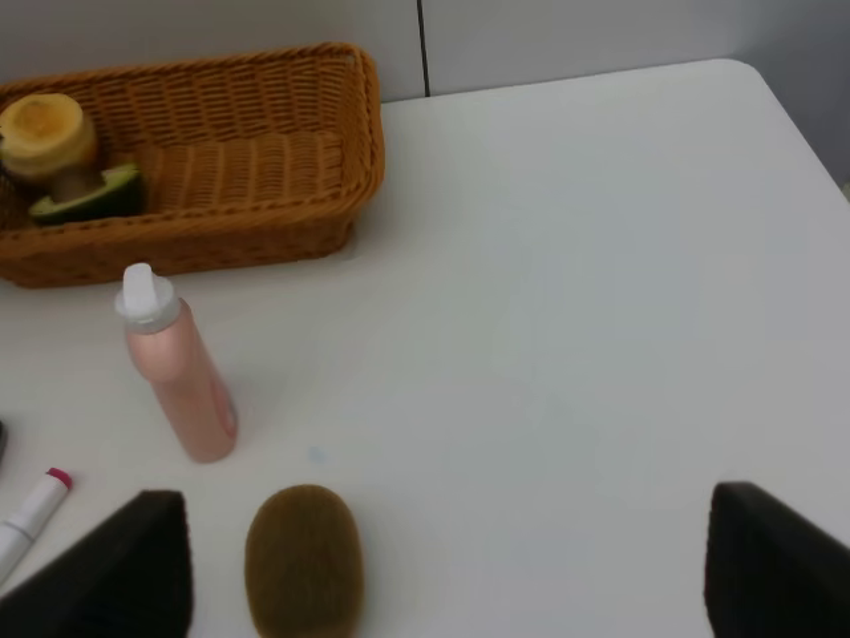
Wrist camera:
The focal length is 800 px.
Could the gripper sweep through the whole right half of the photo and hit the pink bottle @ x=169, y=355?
No.
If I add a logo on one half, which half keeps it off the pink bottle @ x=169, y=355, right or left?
Right.
